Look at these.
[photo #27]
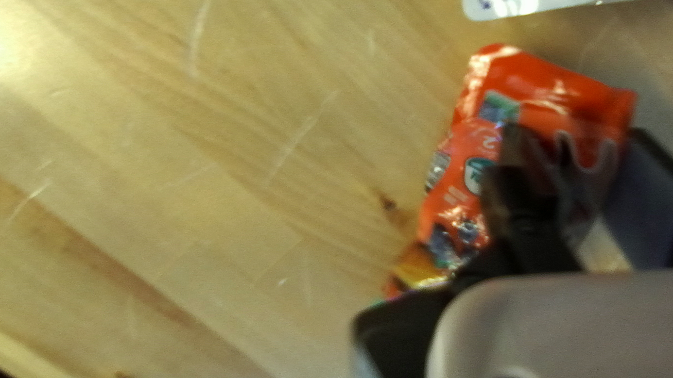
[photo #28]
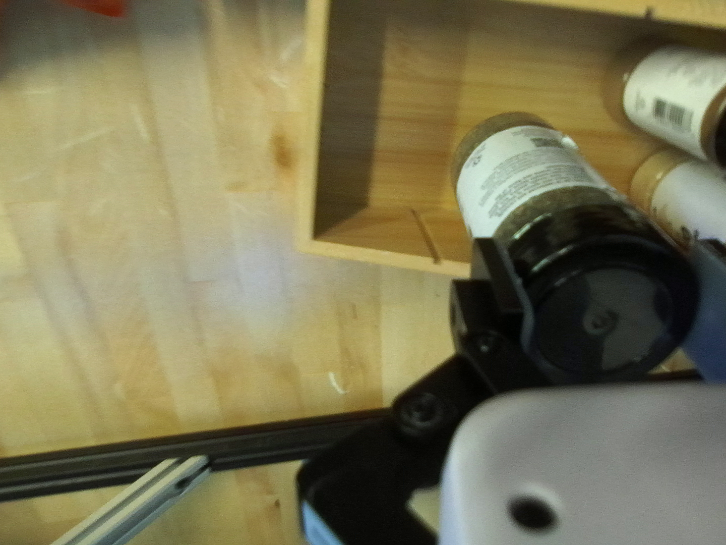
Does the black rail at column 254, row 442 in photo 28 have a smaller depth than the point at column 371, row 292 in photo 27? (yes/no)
no
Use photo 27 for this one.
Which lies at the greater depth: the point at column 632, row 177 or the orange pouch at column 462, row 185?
the orange pouch at column 462, row 185
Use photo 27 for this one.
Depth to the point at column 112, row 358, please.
22.1 cm
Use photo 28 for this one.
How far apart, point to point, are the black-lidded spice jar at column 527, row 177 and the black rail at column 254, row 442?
28.2 cm
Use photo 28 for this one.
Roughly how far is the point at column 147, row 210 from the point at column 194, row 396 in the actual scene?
13.7 cm
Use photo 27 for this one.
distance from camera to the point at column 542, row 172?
14.1 cm
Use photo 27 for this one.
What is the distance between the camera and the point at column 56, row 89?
17.8 cm
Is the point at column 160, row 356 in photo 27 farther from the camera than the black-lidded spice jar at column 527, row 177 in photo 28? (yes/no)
yes
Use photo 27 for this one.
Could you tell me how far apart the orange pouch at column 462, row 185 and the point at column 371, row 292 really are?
6.7 cm
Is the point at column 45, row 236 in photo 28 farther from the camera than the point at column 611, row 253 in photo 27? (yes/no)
yes
